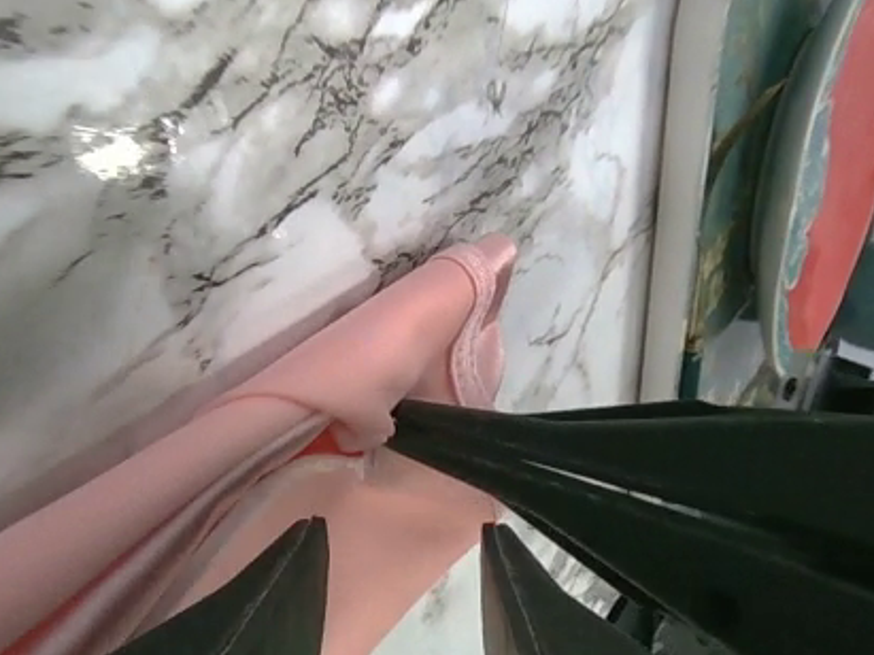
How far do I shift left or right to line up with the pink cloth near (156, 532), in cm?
left by 4.0
